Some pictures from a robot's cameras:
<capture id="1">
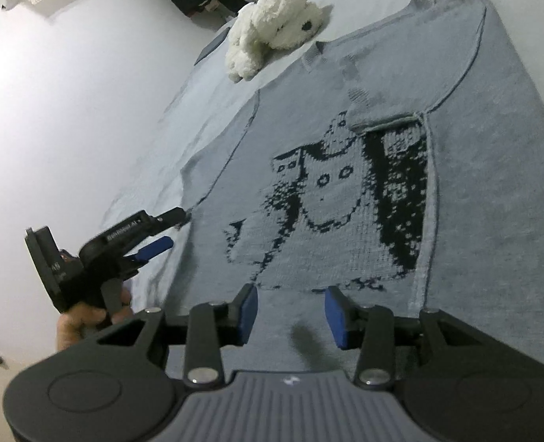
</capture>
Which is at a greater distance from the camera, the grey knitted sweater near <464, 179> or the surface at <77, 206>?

The surface at <77, 206>

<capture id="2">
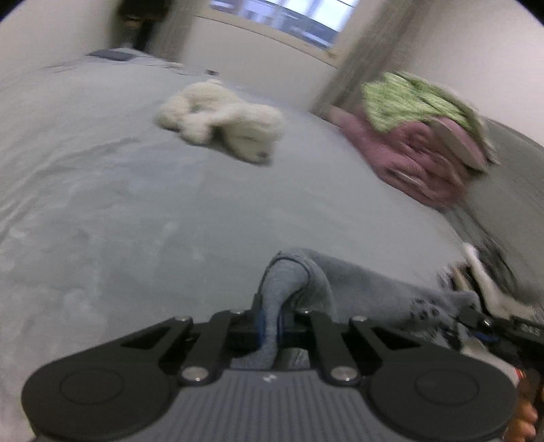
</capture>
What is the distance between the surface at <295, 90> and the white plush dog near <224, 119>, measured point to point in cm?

Approximately 208.8 cm

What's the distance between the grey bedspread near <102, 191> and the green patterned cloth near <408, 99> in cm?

Approximately 121.8 cm

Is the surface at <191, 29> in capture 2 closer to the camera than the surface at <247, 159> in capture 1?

No

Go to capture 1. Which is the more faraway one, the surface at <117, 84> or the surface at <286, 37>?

The surface at <117, 84>

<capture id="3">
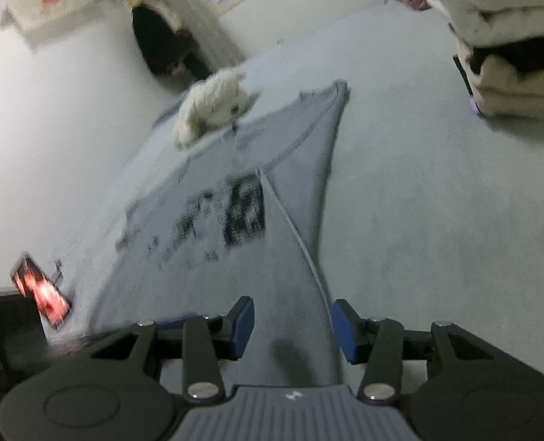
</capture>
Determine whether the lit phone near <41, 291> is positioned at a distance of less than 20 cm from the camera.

No

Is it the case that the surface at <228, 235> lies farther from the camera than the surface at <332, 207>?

Yes

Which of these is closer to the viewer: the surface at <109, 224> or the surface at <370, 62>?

The surface at <370, 62>

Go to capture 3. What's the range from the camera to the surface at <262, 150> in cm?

Approximately 42.7 cm

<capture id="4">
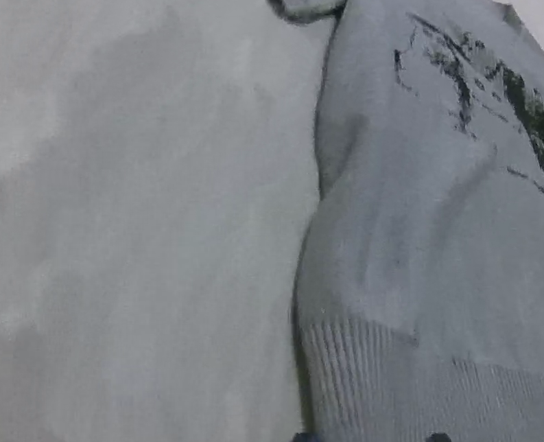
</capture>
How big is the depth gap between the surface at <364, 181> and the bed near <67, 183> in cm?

Approximately 5.9 cm

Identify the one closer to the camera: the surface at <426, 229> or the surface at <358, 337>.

The surface at <358, 337>

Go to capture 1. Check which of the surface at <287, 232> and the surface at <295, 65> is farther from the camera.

The surface at <295, 65>

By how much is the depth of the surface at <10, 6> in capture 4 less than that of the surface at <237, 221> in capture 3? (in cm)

13.1 cm

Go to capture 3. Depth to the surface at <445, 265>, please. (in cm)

Approximately 15.9 cm

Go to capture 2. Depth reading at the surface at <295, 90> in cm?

Approximately 213.0 cm

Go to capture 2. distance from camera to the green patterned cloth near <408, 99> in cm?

Approximately 91.5 cm

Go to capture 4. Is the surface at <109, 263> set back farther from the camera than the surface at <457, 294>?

No

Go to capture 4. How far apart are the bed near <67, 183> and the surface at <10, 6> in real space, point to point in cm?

Approximately 10.2 cm

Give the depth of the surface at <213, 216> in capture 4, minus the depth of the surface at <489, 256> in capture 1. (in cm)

8.6 cm

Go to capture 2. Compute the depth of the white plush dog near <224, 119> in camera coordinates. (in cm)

Approximately 44.5 cm

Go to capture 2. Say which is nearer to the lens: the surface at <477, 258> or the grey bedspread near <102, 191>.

The grey bedspread near <102, 191>

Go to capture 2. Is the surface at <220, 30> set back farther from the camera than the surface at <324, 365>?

Yes

